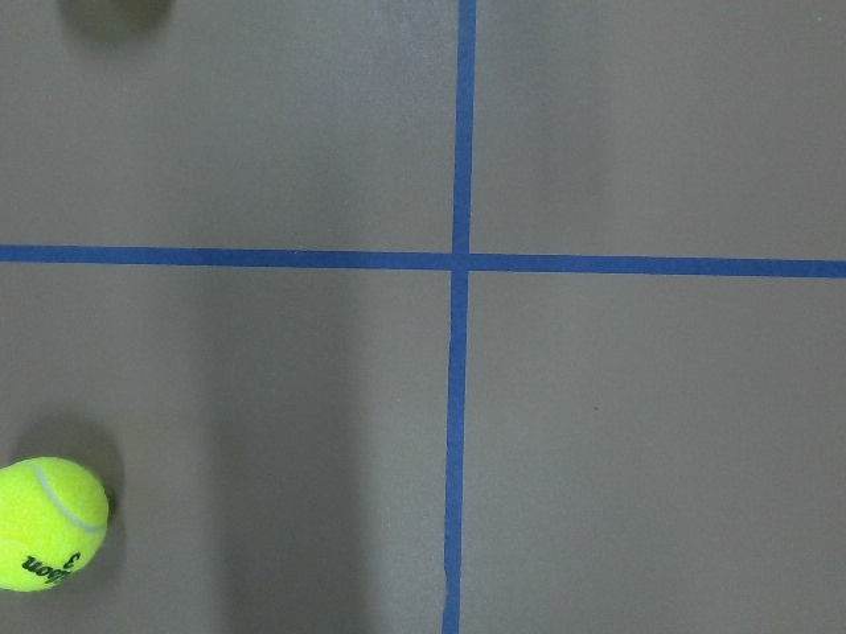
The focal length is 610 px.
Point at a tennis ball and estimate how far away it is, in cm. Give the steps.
Location: (54, 502)
Endpoints: (54, 457), (54, 585)
Apparent span = 585 - 457 = 128 px
Actual span: about 6.5 cm
Depth = focal length * actual span / apparent span = 610 * 6.5 / 128 = 31.0 cm
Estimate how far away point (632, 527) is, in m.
0.36
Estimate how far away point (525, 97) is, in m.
0.35
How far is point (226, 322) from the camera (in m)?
0.36
